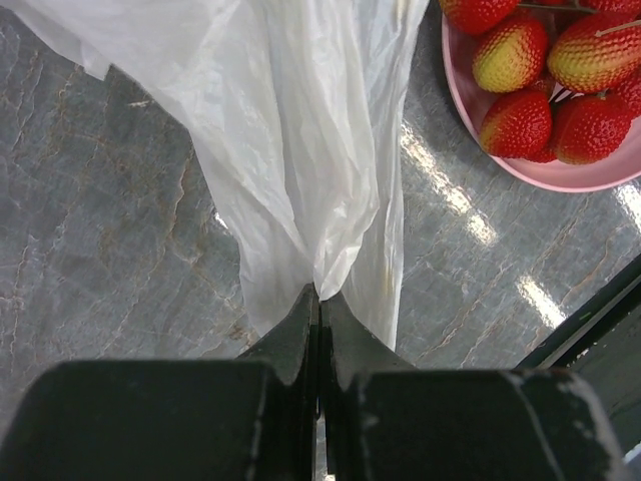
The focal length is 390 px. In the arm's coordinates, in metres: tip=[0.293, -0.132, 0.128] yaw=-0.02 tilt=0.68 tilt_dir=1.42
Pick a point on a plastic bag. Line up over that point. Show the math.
Plastic bag: pixel (301, 219)
Going straight down, the gripper lands at: (306, 233)
Offset right in the image ~ -0.007 m
Offset up in the image ~ 0.026 m
Image right, in the arm's axes = (cos(yaw), sin(yaw)) = (cos(-0.02), sin(-0.02)) = (1.000, -0.020)
Image up, in the arm's axes = (-sin(yaw), cos(yaw)) = (0.020, 1.000)
Move = offset right * image right + offset up * image up = -0.007 * (1.000, -0.020) + 0.026 * (0.020, 1.000) = (-0.006, 0.026) m
Target = tip + move = (0.293, -0.132) + (-0.006, 0.026) = (0.287, -0.106) m
Length of the move = sqrt((-0.006)**2 + 0.026**2) = 0.027 m
Already lined up (within 0.02 m)? 0.027 >= 0.02, so no
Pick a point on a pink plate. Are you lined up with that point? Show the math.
Pink plate: pixel (617, 169)
Going straight down, the gripper lands at: (306, 233)
Offset right in the image ~ 0.211 m
Offset up in the image ~ 0.042 m
Image right, in the arm's axes = (cos(yaw), sin(yaw)) = (cos(-0.02), sin(-0.02)) = (1.000, -0.020)
Image up, in the arm's axes = (-sin(yaw), cos(yaw)) = (0.020, 1.000)
Move = offset right * image right + offset up * image up = 0.211 * (1.000, -0.020) + 0.042 * (0.020, 1.000) = (0.212, 0.038) m
Target = tip + move = (0.293, -0.132) + (0.212, 0.038) = (0.505, -0.094) m
Length of the move = sqrt(0.212**2 + 0.038**2) = 0.215 m
Lined up (within 0.02 m)? 0.215 >= 0.02, so no
